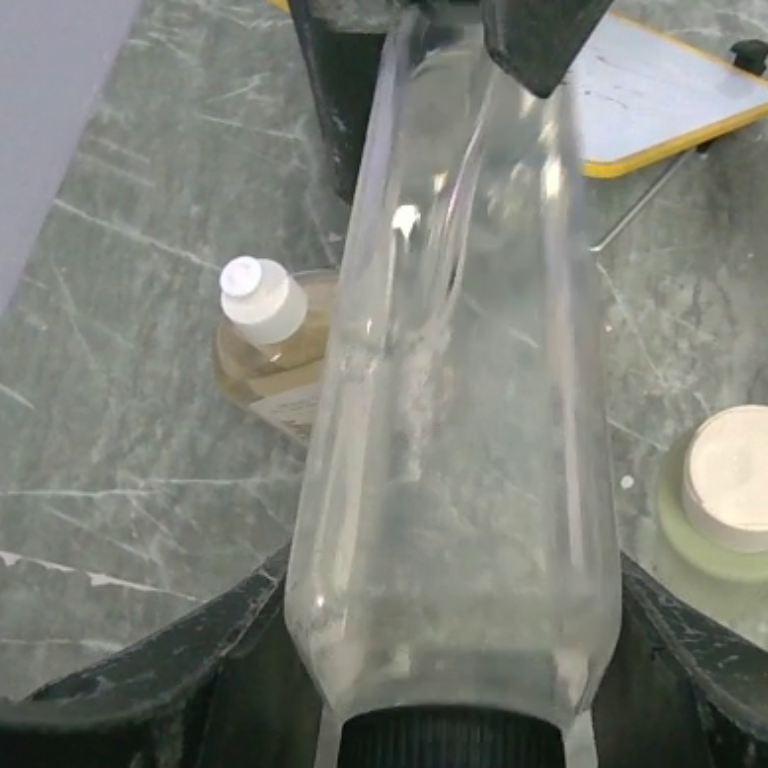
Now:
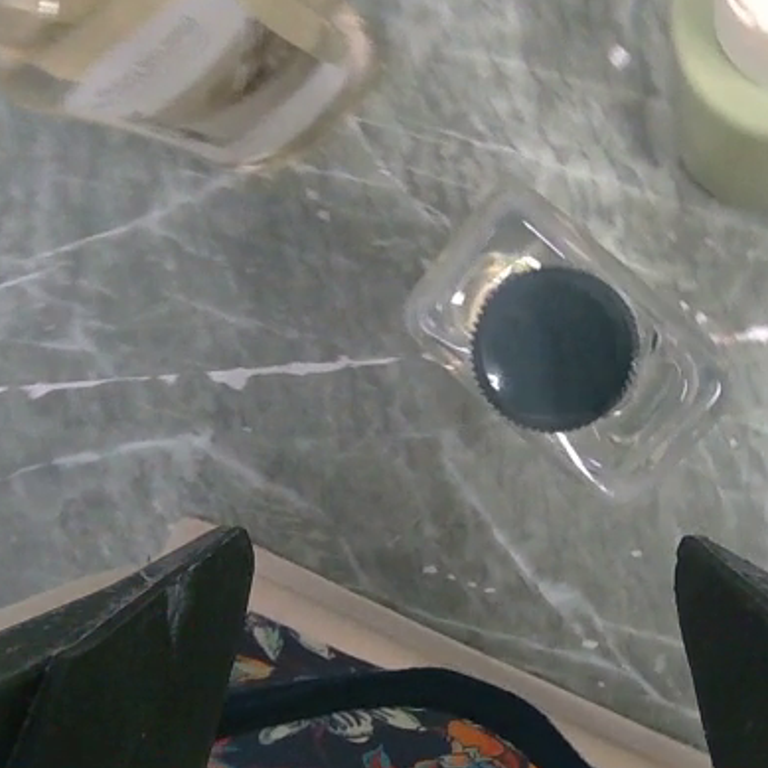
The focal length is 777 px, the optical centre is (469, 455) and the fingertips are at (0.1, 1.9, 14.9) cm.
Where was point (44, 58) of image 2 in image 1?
[254, 379]
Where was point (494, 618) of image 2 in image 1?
out of view
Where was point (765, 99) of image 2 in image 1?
[707, 546]
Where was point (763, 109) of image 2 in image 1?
[705, 551]
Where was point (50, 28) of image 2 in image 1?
[270, 366]
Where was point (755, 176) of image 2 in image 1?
[700, 592]
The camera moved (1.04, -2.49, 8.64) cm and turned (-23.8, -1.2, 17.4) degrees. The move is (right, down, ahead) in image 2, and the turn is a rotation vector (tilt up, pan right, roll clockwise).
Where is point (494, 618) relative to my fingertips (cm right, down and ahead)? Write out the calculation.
Match in image 1: out of view, so can't triangulate
Estimated depth ≈ 36.8 cm
Right of the camera = (x − centre x) × depth / focal length = (494 − 469) × 36.8 / 777 = 1.2 cm
Down from the camera = (y − centre y) × depth / focal length = (618 − 455) × 36.8 / 777 = 7.7 cm
From the fingertips = (right, down, depth) − fingertips = (1.2, 7.7, 36.8) − (0.1, 1.9, 14.9) = (1.1, 5.8, 21.9) cm
Is that point where the fingertips would close? no
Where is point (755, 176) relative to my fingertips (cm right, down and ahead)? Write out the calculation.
Match in image 1: (700, 592)
Lens distortion: small
With the camera's turn undone = (700, 592) rotated by (23.8, 1.2, -17.4) degrees = (707, 186)
Disparity in x = 707 − 755 = -48 px
Pixels from centre = 707 − 469 = 238 px
Depth = (focal length × move right − pixels from centre × move ahead) / disparity = (777 × 1.04 − 238 × 8.64) / (-48) = (808.08 − 2056.32) / (-48) = -1248.24 / (-48) = 26.0 cm
Right of the camera = (x − centre x) × depth / focal length = (755 − 469) × 26.0 / 777 = 9.6 cm
Down from the camera = (y − centre y) × depth / focal length = (176 − 455) × 26.0 / 777 = -9.3 cm
From the fingertips = (right, down, depth) − fingertips = (9.6, -9.3, 26.0) − (0.1, 1.9, 14.9) = (9.5, -11.2, 11.1) cm
Is that point where the fingertips would close? no
